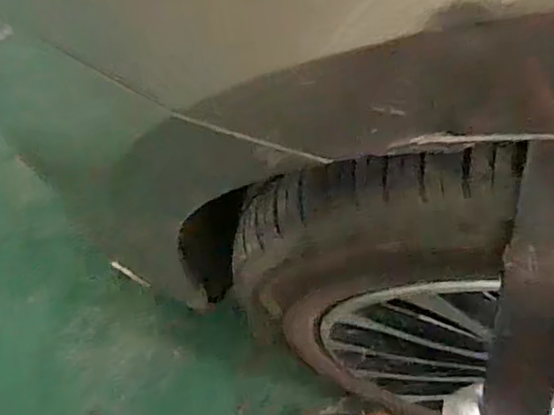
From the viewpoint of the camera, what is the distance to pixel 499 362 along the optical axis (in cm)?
31.2

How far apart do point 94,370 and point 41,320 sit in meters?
0.143

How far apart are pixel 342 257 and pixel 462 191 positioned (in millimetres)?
107

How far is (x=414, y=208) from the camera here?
0.314 metres

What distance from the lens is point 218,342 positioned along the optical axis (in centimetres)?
87.2

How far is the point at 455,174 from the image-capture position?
11.54 inches

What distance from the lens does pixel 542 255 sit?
273 mm

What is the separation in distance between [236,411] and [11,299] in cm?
46.1

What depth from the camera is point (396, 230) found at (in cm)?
33.3

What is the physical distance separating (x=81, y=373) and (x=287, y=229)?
0.653 metres

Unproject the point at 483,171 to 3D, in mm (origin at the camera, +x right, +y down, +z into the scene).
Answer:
(103, -17, 285)

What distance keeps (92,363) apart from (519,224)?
2.613ft

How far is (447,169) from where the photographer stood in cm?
29.4

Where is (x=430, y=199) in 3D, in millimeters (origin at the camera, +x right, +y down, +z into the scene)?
(83, -3, 304)

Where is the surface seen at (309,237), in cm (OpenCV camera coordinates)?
(2.2, 2.1, 37.8)

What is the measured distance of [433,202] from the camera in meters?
0.304

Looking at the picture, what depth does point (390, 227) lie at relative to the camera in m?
0.333
